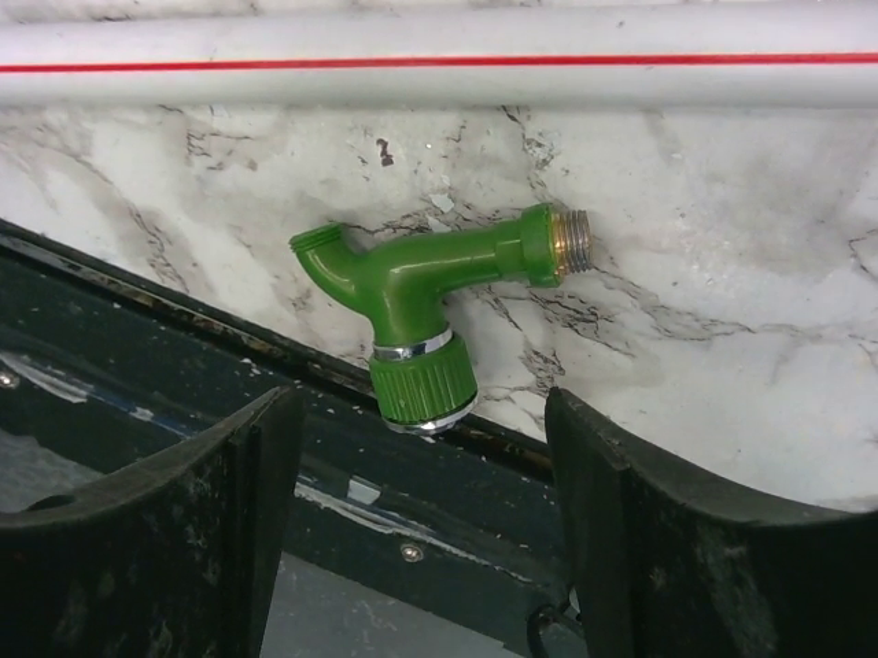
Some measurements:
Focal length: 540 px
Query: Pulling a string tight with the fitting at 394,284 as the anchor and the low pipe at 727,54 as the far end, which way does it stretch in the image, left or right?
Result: right
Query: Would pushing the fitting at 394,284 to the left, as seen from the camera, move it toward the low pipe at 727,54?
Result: no
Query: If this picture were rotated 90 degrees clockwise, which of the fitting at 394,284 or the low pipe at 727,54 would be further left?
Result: the fitting
